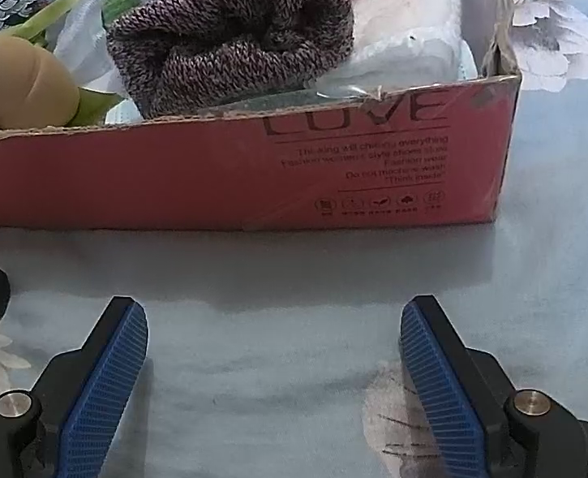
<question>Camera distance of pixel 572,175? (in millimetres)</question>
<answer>144 millimetres</answer>
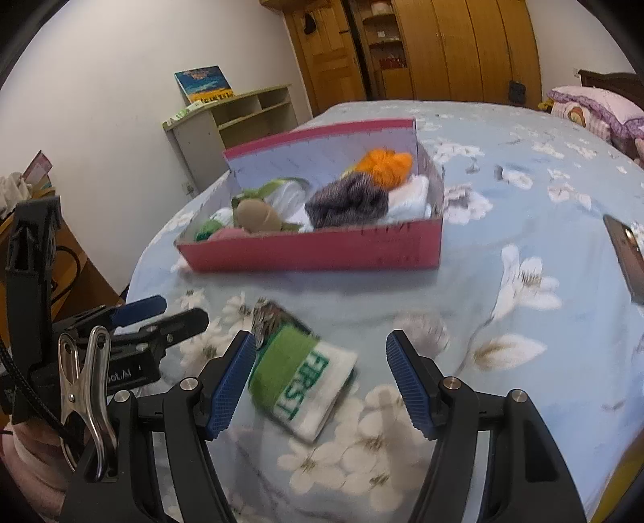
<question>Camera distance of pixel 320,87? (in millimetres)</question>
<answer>2740 millimetres</answer>
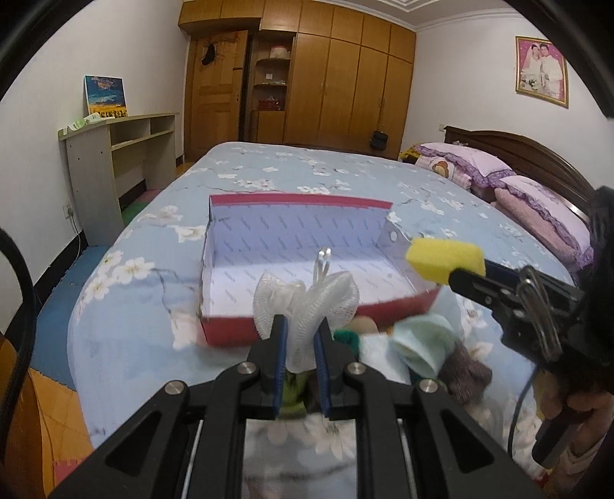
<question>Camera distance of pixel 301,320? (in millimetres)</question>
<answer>111 millimetres</answer>
